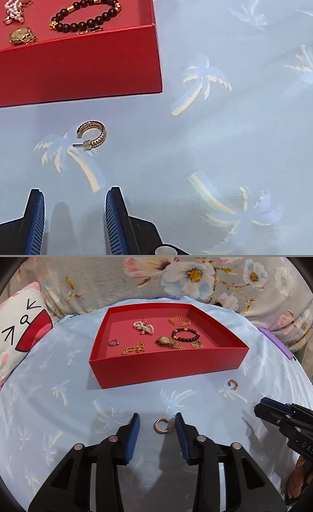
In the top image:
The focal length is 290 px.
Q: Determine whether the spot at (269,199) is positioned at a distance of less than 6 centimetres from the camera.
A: No.
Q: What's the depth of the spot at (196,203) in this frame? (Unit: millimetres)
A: The camera is separated from the spot at (196,203) by 139 millimetres.
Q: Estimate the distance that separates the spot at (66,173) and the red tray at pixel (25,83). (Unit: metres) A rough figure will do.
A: Going straight from the spot at (66,173) to the red tray at pixel (25,83) covers 0.07 metres.
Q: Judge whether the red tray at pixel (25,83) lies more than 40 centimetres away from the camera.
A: No.
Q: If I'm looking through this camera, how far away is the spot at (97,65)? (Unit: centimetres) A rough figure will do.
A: Relative to the camera, the spot at (97,65) sits at a depth of 17 centimetres.
